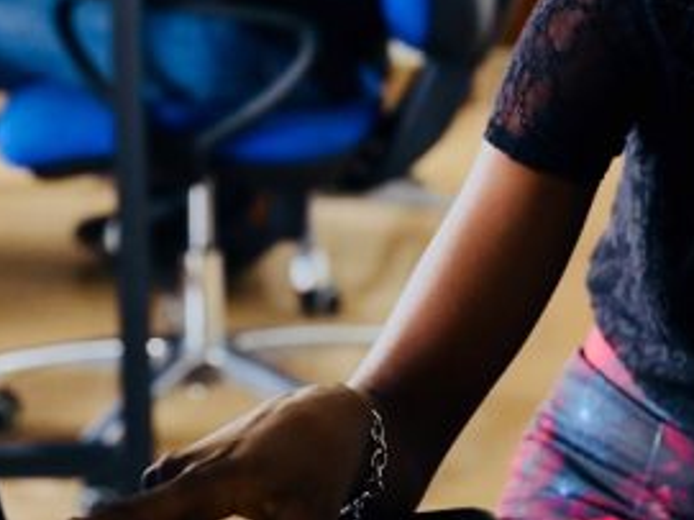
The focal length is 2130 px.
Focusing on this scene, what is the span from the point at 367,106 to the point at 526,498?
1.14 m

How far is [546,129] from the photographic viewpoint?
1.26 m

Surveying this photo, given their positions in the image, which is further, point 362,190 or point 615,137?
point 362,190

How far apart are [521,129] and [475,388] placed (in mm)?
155

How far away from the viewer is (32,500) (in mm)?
2570

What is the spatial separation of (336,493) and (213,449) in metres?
0.07

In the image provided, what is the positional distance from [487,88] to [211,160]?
1.44 m

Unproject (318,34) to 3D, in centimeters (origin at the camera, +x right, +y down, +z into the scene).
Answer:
(-3, -25, 239)

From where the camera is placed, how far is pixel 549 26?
1265mm

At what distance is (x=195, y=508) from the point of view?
102cm

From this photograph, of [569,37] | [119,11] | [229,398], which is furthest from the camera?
[229,398]

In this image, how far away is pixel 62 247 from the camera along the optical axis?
3218mm

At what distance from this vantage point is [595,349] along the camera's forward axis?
1414 mm

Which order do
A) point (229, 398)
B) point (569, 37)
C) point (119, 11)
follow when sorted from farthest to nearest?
point (229, 398) → point (119, 11) → point (569, 37)

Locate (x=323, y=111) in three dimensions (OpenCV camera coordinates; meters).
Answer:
(-0.03, -0.17, 2.46)

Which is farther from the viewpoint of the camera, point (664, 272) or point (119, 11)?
point (119, 11)

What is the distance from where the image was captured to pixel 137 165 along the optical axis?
2.35 metres

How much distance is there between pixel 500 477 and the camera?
2566mm

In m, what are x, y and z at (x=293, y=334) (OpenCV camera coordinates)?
(-0.07, 0.10, 2.91)

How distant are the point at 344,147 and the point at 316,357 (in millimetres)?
536

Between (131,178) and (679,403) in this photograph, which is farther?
(131,178)

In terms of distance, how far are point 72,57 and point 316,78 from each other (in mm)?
280

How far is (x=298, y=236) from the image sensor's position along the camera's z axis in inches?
122
